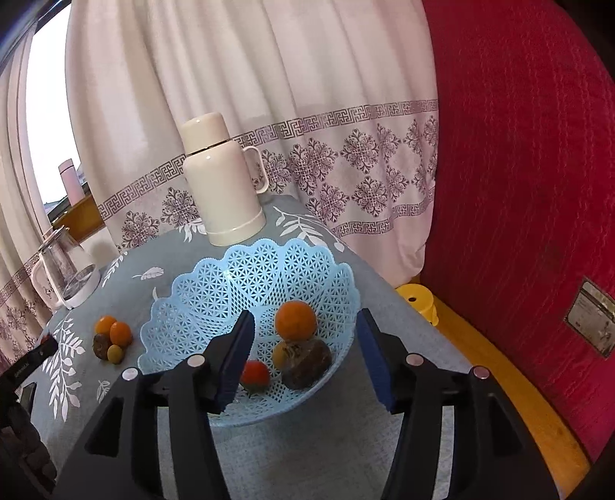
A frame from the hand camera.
What's the depth to the pale blue lattice basket at (x=215, y=292)? (Unit: inches) Tell me briefly.
Answer:
10.7in, roughly.
Let me know the depth of the cream thermos flask at (x=221, y=185). (Unit: inches) Answer in a sentence.
Answer:
That's 15.1in.
what depth is the dark brown fruit at (x=306, y=364) at
(Unit: inches) Answer in a sentence.
Answer:
It's about 5.7in away.
